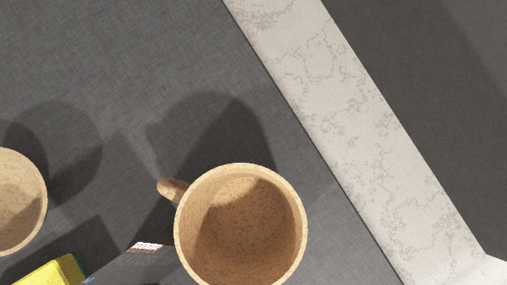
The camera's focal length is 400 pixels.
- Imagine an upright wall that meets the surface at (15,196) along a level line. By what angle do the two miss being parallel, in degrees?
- ~90°.
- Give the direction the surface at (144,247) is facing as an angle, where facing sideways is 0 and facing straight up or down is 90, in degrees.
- ~15°.
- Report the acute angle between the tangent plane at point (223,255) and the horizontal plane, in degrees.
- ~85°.
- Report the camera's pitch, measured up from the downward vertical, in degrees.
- ~5°.
